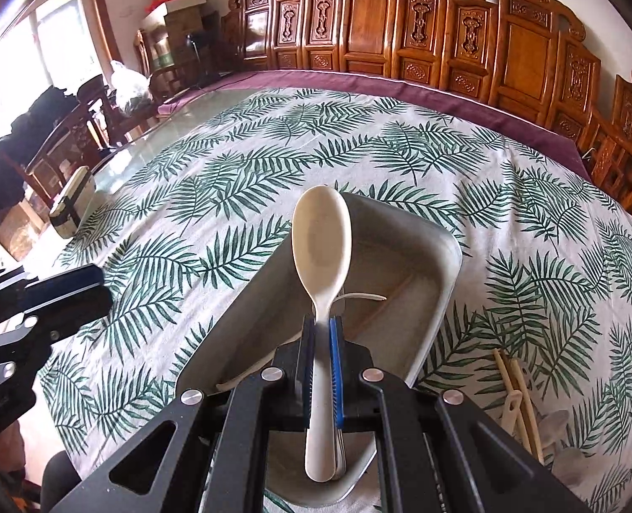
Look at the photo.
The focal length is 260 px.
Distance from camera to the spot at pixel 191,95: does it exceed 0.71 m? yes
